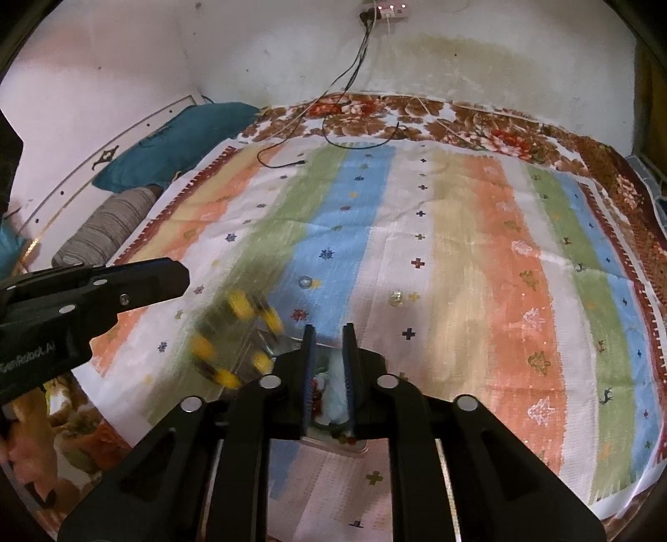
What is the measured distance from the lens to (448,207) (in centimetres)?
43.9

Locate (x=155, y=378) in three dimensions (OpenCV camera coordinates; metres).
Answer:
(-0.253, 0.150, 0.278)

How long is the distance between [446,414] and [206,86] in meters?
1.477

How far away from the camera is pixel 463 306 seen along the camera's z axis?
1.012 feet

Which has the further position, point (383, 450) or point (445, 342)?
point (445, 342)

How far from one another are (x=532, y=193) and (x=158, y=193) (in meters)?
1.030

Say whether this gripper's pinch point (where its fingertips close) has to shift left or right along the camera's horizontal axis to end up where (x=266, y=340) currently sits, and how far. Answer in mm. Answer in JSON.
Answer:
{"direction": "left", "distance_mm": 75}

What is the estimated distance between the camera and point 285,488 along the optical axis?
18.3 cm

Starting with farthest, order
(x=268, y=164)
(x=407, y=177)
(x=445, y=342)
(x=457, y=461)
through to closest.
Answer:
1. (x=268, y=164)
2. (x=407, y=177)
3. (x=445, y=342)
4. (x=457, y=461)

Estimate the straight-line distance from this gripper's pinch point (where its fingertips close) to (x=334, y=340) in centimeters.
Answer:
18.4

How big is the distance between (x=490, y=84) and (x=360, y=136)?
1.843 feet

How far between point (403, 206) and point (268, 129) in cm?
67.4

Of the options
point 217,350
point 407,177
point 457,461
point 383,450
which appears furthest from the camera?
point 407,177

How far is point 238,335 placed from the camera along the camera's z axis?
0.320m

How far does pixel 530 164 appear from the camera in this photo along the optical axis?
21.13 inches

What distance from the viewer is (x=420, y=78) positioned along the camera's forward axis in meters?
0.702

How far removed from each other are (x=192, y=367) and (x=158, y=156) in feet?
2.470

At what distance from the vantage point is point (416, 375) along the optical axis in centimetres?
26.1

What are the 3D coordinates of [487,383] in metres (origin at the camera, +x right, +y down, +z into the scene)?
(0.179, 0.127, 0.236)

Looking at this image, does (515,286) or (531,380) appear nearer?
(531,380)

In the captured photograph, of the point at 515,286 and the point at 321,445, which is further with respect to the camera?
the point at 515,286

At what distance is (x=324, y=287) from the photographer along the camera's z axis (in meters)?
0.363

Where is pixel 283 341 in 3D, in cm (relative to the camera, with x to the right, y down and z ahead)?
(-5.5, 7.6, 27.3)

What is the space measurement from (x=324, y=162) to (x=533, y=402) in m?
0.653

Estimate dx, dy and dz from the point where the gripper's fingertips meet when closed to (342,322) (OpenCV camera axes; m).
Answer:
(0.012, 0.026, 0.194)

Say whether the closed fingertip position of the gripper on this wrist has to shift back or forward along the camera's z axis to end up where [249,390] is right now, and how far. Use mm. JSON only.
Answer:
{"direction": "back", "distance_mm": 57}

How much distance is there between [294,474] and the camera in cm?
19.6
